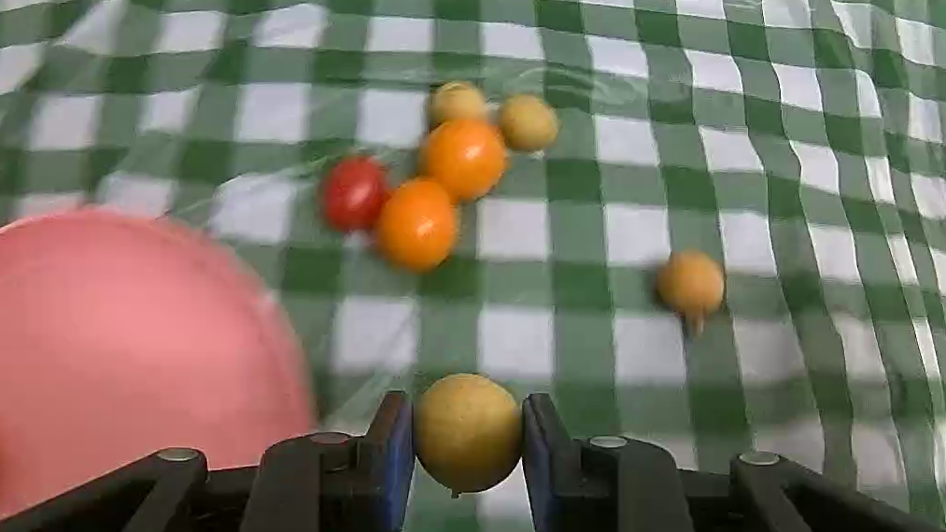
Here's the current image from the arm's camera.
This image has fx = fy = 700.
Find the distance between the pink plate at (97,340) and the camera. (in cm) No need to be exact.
26 cm.

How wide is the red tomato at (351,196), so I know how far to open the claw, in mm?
31 mm.

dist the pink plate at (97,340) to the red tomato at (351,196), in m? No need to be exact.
0.13 m.

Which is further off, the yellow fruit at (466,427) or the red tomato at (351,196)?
The red tomato.

